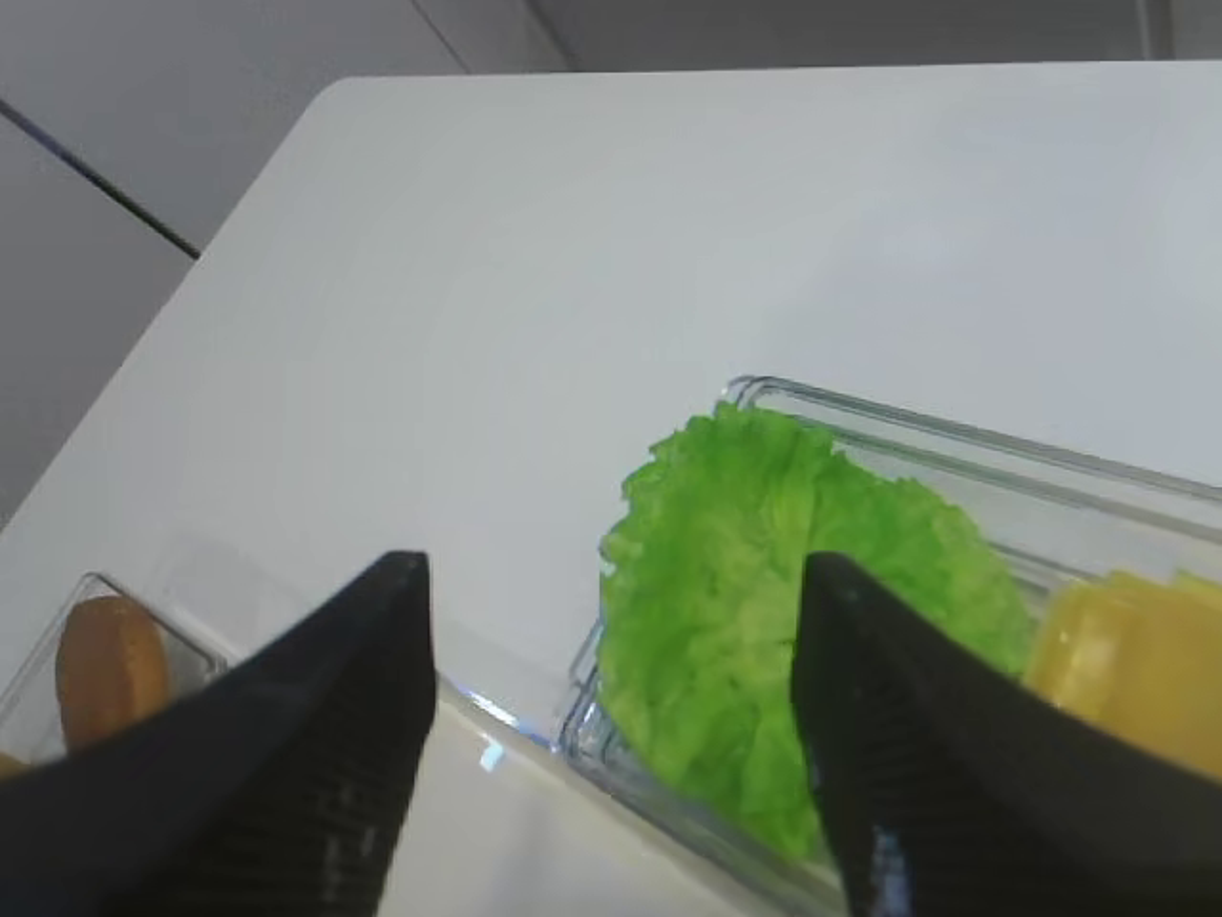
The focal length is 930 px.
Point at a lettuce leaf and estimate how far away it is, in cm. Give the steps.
Pixel: (749, 491)
Edge pixels: (630, 745), (919, 484)
Size in the image = sqrt((919 - 630)^2 + (745 - 484)^2) = 389 px
Actual size ≈ 12.3 cm
Depth = focal length * actual size / size in the image = 930 * 12.3 / 389 = 29.4 cm
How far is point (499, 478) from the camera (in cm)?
44.1
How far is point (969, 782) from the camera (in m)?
0.07
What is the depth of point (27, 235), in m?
0.91
